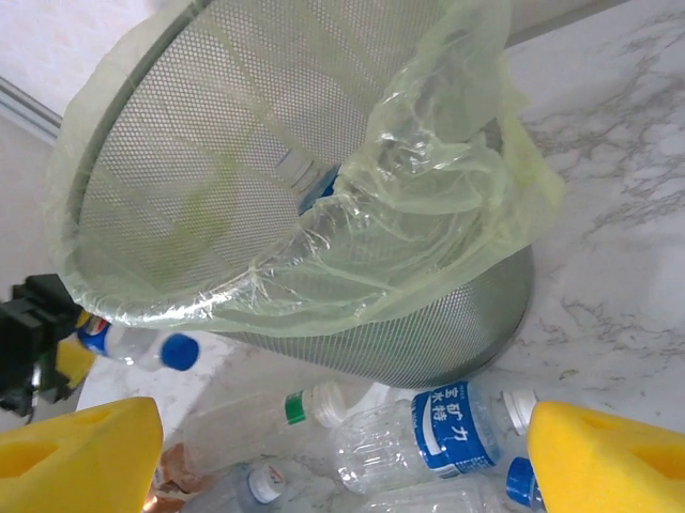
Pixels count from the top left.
depth to the blue-labelled bottle near (444, 428): 11.8 in
z offset pixel (643, 44) from pixel (199, 68): 3.9 in
farthest of pixel (497, 369) and pixel (174, 261): pixel (497, 369)
camera-nearest of pixel (507, 242) and pixel (537, 351): pixel (507, 242)
pixel (387, 56) depth (from camera): 12.5 in
